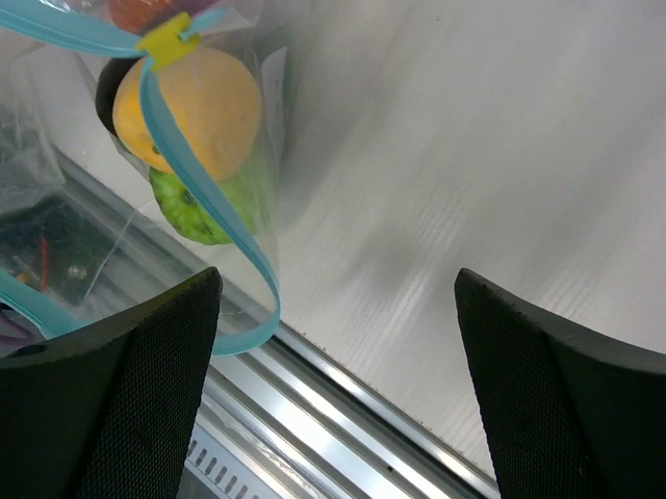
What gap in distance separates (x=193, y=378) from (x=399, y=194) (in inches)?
8.20

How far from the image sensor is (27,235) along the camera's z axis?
0.359m

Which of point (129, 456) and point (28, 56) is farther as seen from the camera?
point (28, 56)

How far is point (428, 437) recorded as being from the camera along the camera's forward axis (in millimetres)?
282

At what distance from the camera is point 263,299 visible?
1.056 feet

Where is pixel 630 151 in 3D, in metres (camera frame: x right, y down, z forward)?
(0.183, -0.054, 0.249)

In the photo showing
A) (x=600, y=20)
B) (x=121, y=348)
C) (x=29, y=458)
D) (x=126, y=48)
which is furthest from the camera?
(x=600, y=20)

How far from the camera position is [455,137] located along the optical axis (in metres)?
0.280

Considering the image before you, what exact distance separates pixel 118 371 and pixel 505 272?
244 millimetres

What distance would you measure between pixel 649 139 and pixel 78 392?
0.309 meters

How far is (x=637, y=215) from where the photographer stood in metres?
0.247

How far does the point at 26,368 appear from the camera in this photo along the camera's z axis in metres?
0.061

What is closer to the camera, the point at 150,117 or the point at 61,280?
the point at 150,117

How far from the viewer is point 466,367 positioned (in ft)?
0.901

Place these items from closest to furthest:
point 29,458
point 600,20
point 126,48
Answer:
point 29,458 → point 126,48 → point 600,20

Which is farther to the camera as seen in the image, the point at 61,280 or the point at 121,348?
the point at 61,280

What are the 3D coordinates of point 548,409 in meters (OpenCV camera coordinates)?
(0.044, 0.035, 0.083)

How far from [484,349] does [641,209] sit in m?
0.201

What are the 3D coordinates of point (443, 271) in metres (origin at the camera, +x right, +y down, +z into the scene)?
(0.075, 0.022, 0.280)

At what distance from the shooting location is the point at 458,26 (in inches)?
11.08

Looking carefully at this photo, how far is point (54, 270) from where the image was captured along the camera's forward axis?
384 millimetres

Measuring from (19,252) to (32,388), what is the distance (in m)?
0.370

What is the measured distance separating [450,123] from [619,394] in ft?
0.803
